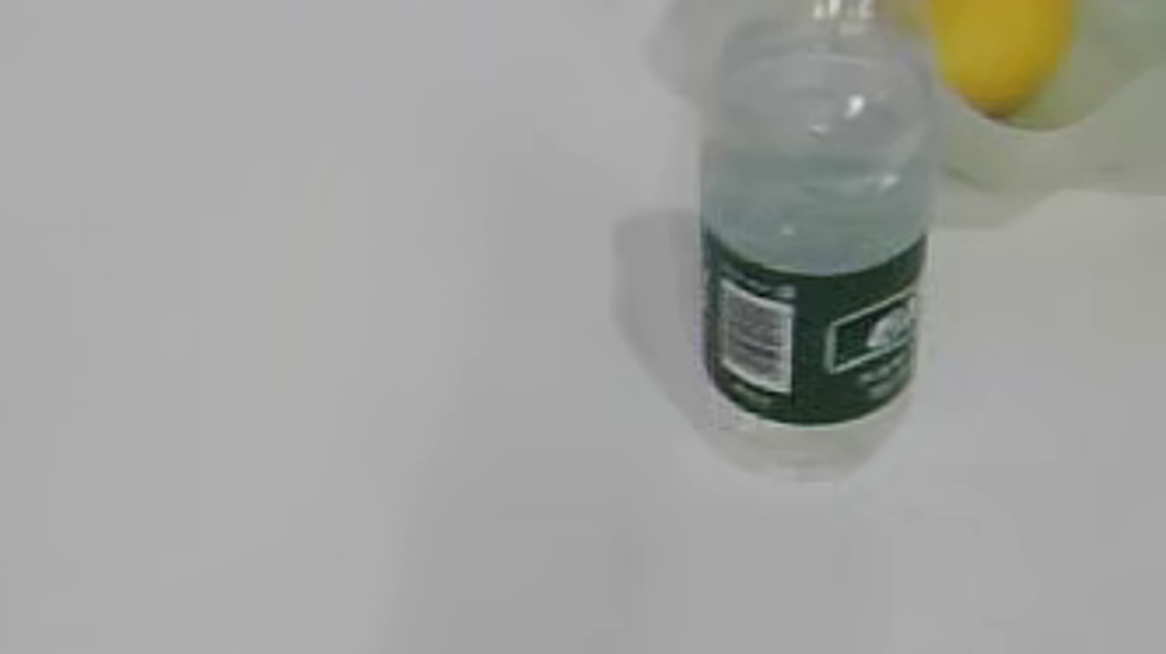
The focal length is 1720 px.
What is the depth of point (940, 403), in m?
0.49
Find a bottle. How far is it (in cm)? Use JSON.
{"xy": [821, 159], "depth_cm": 39.9}
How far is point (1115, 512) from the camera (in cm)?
46.6
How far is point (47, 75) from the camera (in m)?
0.60
